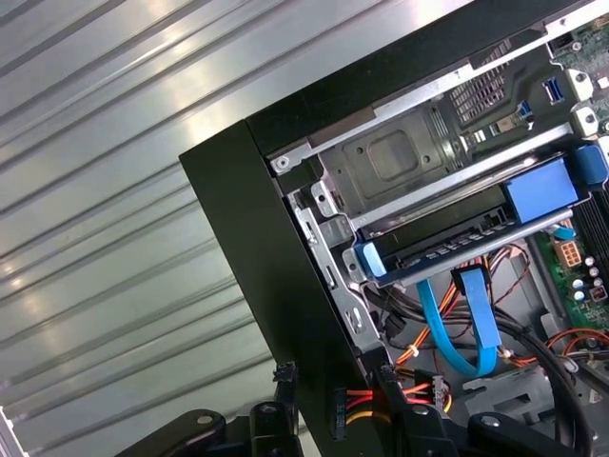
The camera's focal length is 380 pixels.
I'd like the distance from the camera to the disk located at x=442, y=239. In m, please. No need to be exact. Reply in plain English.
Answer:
Relative to the camera, the disk located at x=442, y=239 sits at a depth of 0.18 m.
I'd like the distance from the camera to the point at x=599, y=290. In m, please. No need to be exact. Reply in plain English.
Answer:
Relative to the camera, the point at x=599, y=290 sits at a depth of 0.30 m.
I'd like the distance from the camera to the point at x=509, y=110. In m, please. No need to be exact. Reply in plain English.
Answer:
Relative to the camera, the point at x=509, y=110 sits at a depth of 0.22 m.
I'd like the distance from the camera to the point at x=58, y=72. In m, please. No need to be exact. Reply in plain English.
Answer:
Relative to the camera, the point at x=58, y=72 sits at a depth of 0.36 m.
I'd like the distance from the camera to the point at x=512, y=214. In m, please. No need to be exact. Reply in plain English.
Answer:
Relative to the camera, the point at x=512, y=214 sits at a depth of 0.18 m.
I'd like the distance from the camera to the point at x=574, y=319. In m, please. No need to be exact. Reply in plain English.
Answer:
Relative to the camera, the point at x=574, y=319 sits at a depth of 0.31 m.
